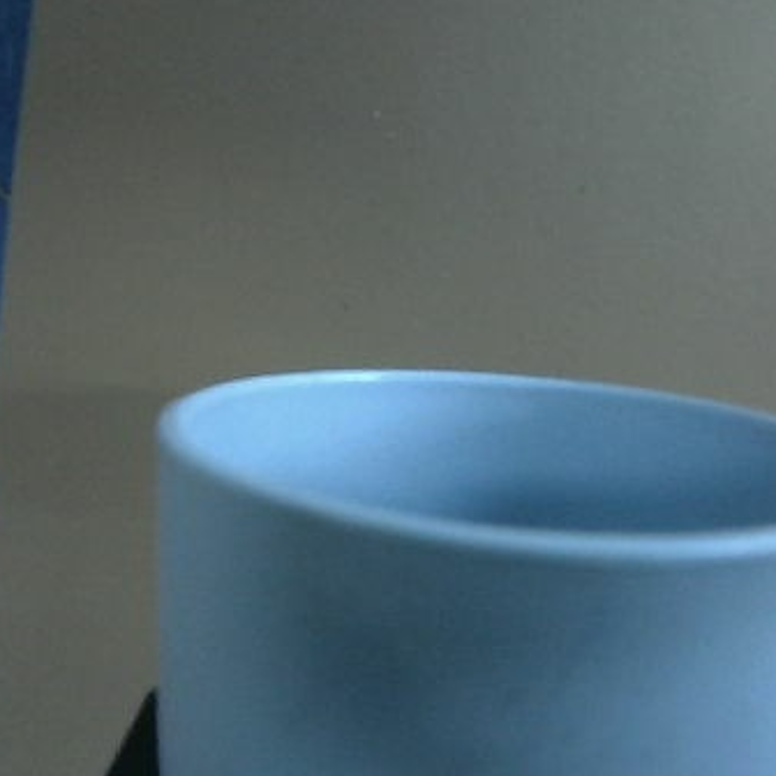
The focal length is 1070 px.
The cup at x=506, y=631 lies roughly 0.072m from the fingertips.
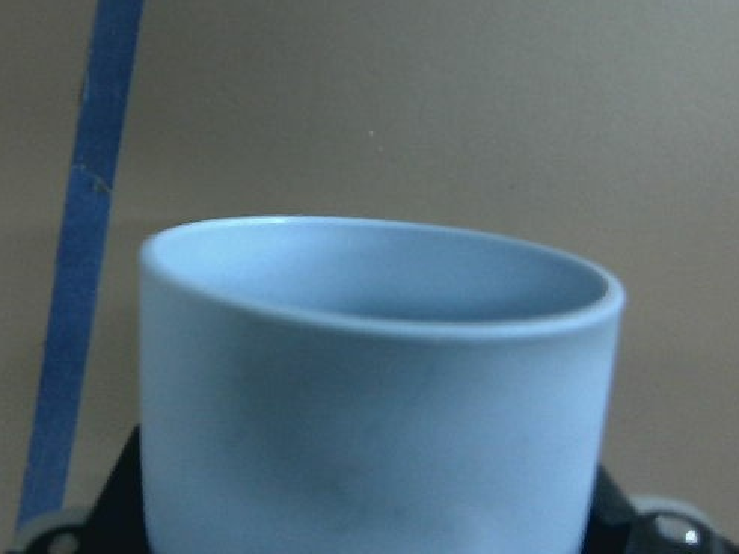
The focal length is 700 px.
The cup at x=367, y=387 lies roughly 0.063m from the fingertips.
